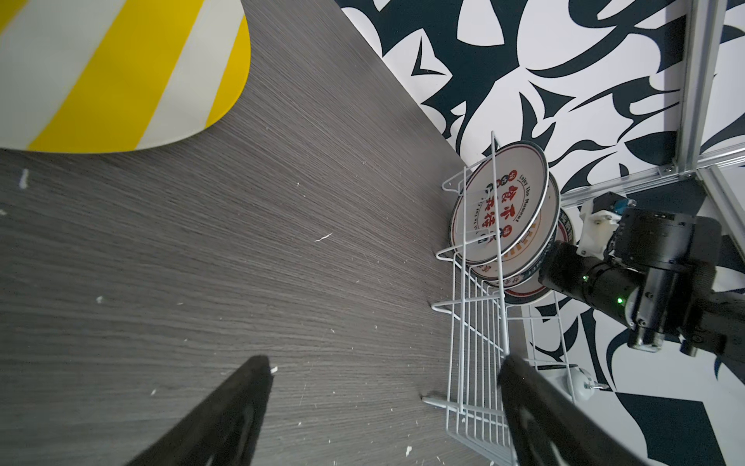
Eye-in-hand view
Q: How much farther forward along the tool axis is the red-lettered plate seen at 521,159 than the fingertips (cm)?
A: 34.6
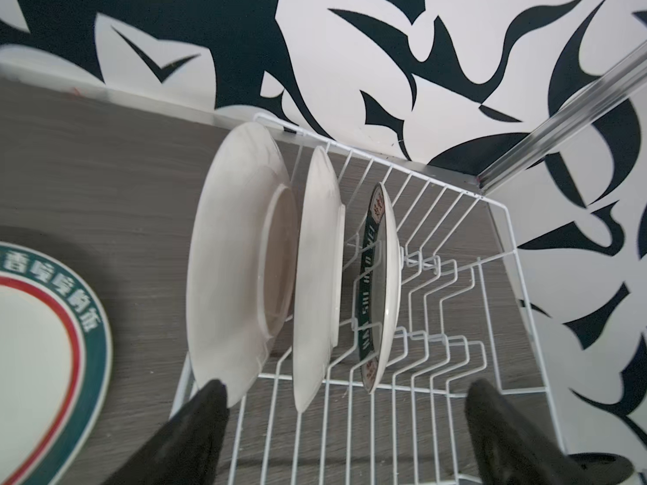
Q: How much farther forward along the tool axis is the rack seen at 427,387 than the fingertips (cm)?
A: 17.5
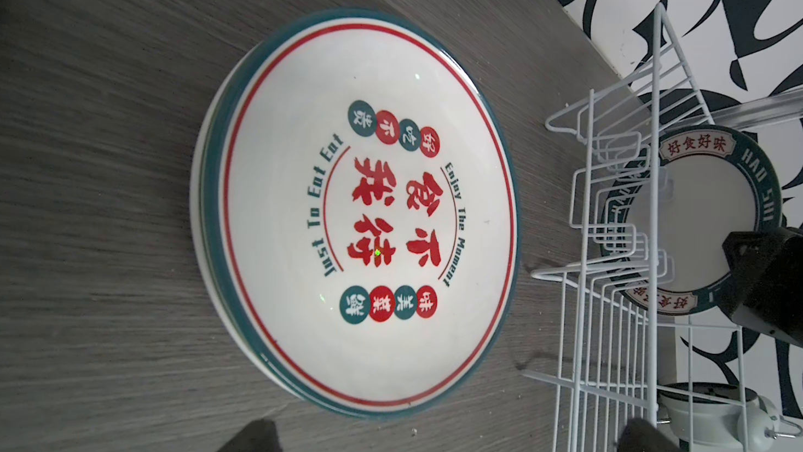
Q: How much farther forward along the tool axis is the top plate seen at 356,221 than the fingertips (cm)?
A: 12.1
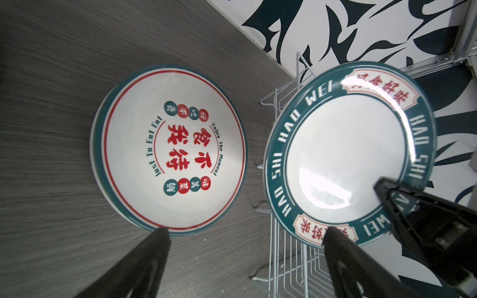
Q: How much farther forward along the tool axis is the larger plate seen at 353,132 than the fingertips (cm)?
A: 9.6
